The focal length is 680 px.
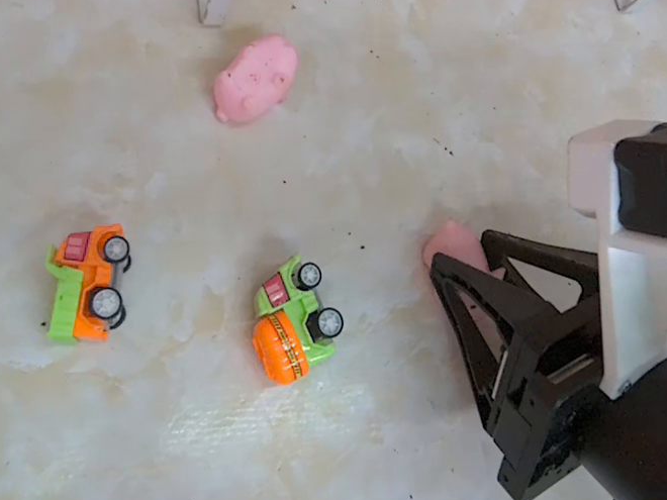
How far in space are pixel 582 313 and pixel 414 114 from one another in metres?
0.155

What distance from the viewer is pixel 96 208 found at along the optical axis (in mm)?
323

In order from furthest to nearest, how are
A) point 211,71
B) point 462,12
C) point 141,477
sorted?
point 462,12 → point 211,71 → point 141,477

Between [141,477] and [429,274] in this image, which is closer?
[141,477]

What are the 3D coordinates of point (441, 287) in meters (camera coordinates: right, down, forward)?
(0.054, 0.016, 0.346)

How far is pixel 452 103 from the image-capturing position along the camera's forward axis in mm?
396

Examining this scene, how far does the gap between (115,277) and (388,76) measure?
0.188m

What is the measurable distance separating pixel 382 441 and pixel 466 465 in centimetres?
4.5

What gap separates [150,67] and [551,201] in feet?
0.783

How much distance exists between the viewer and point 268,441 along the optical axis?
323 mm

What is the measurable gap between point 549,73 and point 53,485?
347 millimetres

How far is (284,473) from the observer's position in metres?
0.322

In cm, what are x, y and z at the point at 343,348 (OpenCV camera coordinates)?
(0.4, 4.4, 34.3)

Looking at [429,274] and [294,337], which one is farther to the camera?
[429,274]

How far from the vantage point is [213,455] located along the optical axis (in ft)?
1.032

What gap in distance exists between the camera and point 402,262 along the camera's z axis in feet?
1.194

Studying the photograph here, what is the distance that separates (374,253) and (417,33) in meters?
0.133

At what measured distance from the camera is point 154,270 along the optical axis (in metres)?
0.324

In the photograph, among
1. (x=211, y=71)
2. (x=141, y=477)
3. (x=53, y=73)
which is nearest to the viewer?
(x=141, y=477)

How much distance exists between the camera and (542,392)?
0.259 metres

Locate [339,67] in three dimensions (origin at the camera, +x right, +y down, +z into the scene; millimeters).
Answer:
(3, -99, 380)

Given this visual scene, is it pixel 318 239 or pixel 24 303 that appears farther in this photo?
pixel 318 239

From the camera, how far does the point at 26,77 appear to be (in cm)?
32.6
